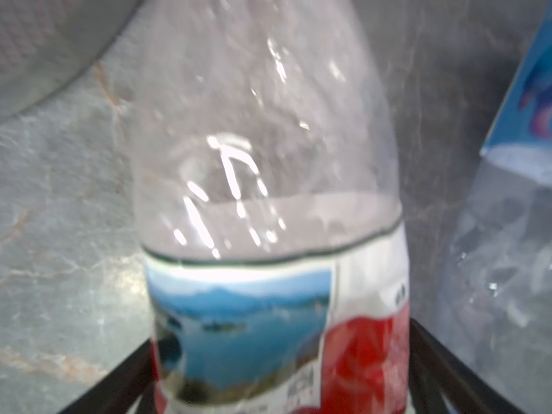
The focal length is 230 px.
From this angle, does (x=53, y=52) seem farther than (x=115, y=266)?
No

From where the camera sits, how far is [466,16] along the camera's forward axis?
7.8 cm

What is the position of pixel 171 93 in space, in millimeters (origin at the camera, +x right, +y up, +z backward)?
(-37, 38, -84)

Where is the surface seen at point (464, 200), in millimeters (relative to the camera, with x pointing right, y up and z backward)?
(77, 2, -90)

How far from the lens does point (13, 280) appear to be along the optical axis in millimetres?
96

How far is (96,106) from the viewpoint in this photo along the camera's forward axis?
85 millimetres

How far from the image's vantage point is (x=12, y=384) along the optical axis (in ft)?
0.343

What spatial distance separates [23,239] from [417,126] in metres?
0.155

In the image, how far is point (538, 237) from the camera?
0.303 ft

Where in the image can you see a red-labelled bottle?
(264, 179)

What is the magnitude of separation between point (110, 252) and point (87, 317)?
28 mm

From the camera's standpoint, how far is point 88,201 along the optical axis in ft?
0.299

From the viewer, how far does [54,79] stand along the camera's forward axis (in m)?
0.081

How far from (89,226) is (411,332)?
0.125 meters

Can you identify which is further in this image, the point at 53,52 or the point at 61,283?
the point at 61,283

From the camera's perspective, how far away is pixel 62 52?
2.95 inches

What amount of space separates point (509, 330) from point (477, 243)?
1.77 inches
